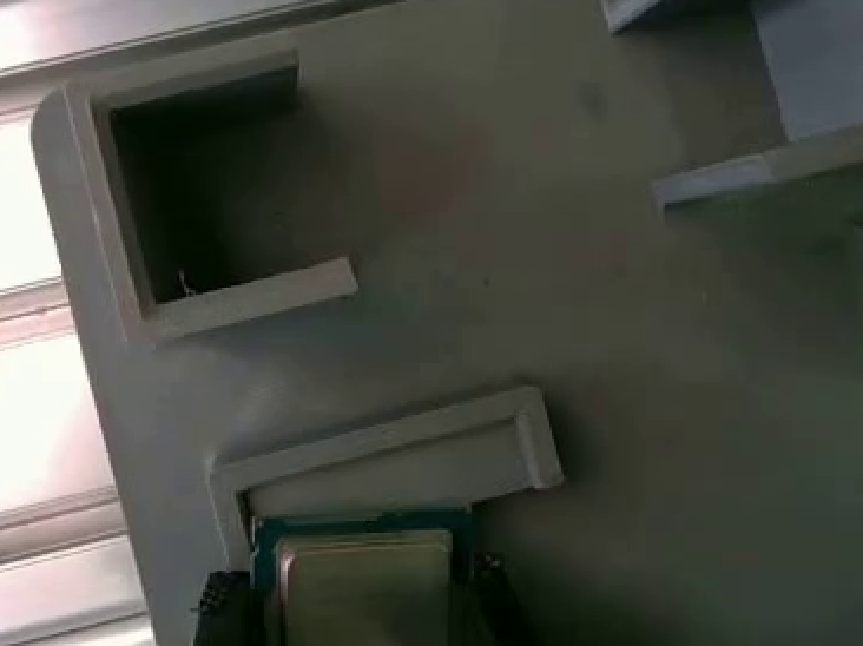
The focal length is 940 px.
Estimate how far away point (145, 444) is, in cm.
16.3
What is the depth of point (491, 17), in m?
0.17
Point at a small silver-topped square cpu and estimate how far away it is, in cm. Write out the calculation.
Pixel: (366, 597)
Opposite edges: (281, 634), (449, 634)
Size in pixels = 449 - 281 = 168 px
Actual size ≈ 2.7 cm
Distance from the camera = focal length · actual size / size in pixels = 940 · 2.7 / 168 = 15.1 cm
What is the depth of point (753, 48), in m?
0.17
